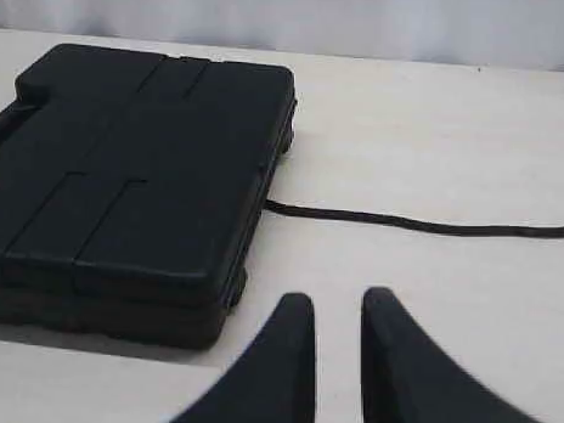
- Work out how far the spot at (186, 82) is from the camera's viewpoint. In centimetres, please. Just the number.
= 45.9
- Looking at this photo, what's the depth of the spot at (360, 52) in centimetres? Just the number.
= 64.3
- What's the distance from my viewpoint to the spot at (35, 338) in centimetres? Just the number.
= 34.1
- How much is the distance from the spot at (546, 221) to the spot at (269, 203) in centimetres? Just the number.
= 19.7
- Under 19 centimetres from the camera, the spot at (269, 203)?
= Nope.
- Say whether the spot at (221, 181) is located less than 48 centimetres from the camera that shot this.
= Yep.
